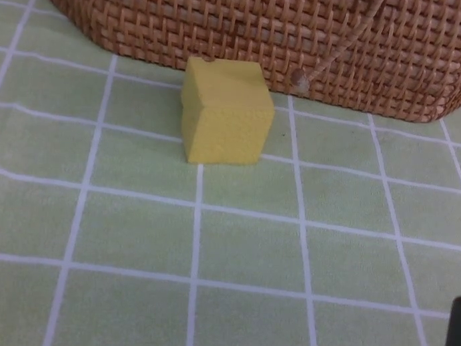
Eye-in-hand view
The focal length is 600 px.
Query: The yellow foam cube — how wide is it in reality, in mm?
Result: 43 mm.
Query: Camera-to-basket range, in mm?
Result: 289 mm.
Query: Estimate how far from the lens the yellow foam cube is. Use mm.
Result: 256 mm.
